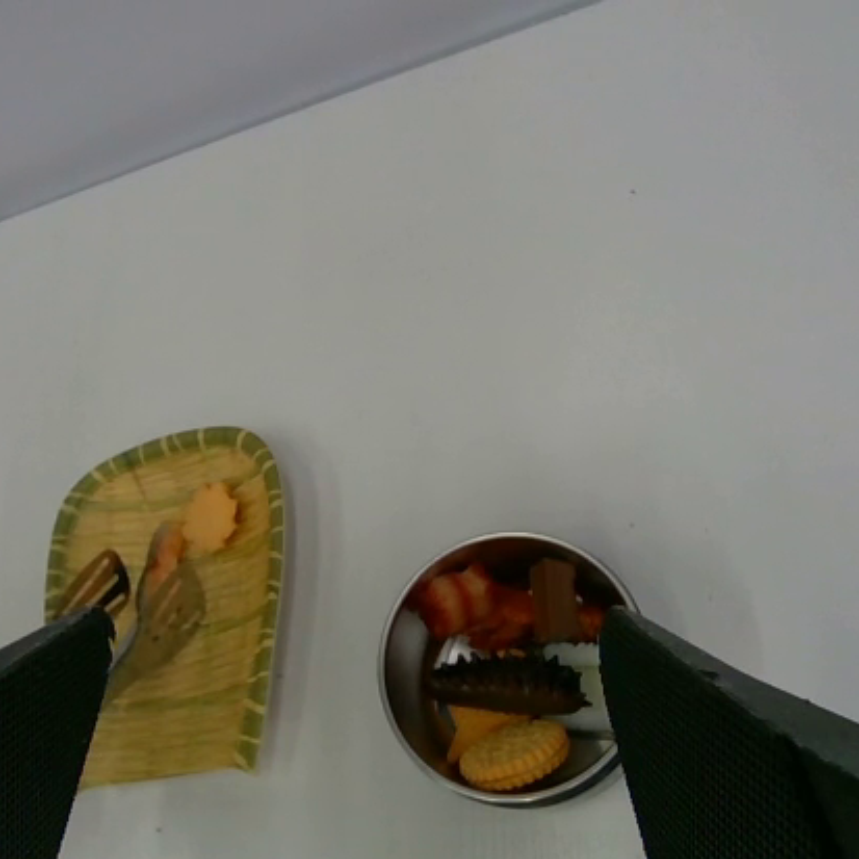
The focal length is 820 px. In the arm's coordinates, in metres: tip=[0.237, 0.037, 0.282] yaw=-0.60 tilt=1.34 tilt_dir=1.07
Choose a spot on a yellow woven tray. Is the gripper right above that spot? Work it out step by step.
Yellow woven tray: pixel (190, 718)
Spot straight below the gripper: (567, 775)
Offset right in the picture ≈ -0.205 m
Offset up in the picture ≈ 0.041 m
Picture right, in the arm's axes = (cos(yaw), sin(yaw)) = (cos(-0.60), sin(-0.60)) = (0.825, -0.565)
Picture up, in the arm's axes = (-sin(yaw), cos(yaw)) = (0.565, 0.825)
Move = offset right × picture right + offset up × picture up = -0.205 × (0.825, -0.565) + 0.041 × (0.565, 0.825) = (-0.146, 0.150) m
Goal = tip + move = (0.237, 0.037) + (-0.146, 0.150) = (0.091, 0.187) m
Distance to move = √((-0.146)² + 0.150²) = 0.209 m
Lined up (within 0.02 m)? 0.209 ≥ 0.02, so no
